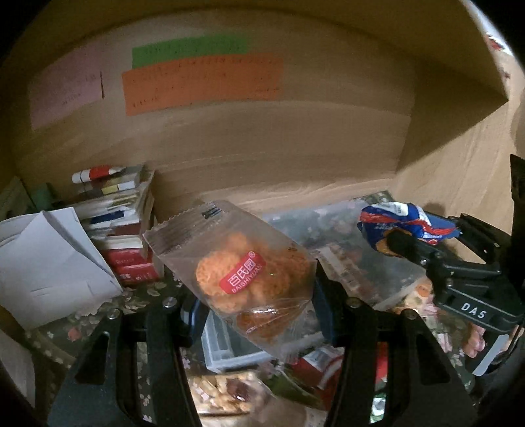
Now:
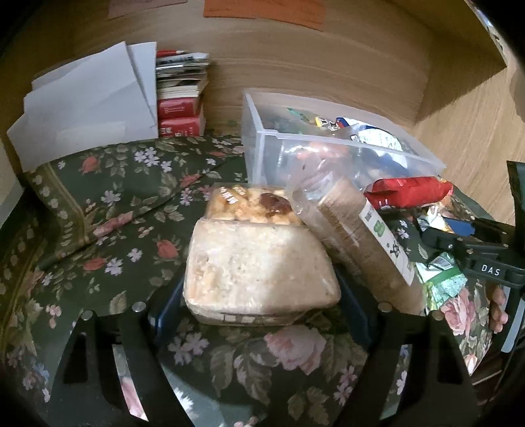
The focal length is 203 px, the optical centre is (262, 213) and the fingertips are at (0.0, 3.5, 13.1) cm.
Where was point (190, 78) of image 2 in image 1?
[128, 223]
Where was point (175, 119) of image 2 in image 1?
[129, 266]
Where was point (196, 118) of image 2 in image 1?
[150, 263]
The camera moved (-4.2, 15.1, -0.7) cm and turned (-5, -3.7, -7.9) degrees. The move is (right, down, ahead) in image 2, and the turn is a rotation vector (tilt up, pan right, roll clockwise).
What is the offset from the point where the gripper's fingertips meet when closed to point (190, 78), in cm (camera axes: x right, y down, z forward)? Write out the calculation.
In image 1: (128, 223)
Lens distortion: too large to triangulate
Estimated depth ≈ 19.7 cm
Right of the camera ≈ -8.9 cm
Down from the camera ≈ -16.5 cm
From the fingertips = (right, down, depth) − fingertips = (-8.9, -16.5, 19.7) − (0.0, 3.5, 13.1) = (-8.9, -20.0, 6.6) cm
Between the fingers? no
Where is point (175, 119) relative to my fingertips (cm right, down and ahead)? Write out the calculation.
In image 1: (129, 266)
Lens distortion: too large to triangulate
Estimated depth ≈ 23.1 cm
Right of the camera ≈ -11.7 cm
Down from the camera ≈ -12.5 cm
From the fingertips = (right, down, depth) − fingertips = (-11.7, -12.5, 23.1) − (0.0, 3.5, 13.1) = (-11.7, -16.0, 10.0) cm
Between the fingers? no
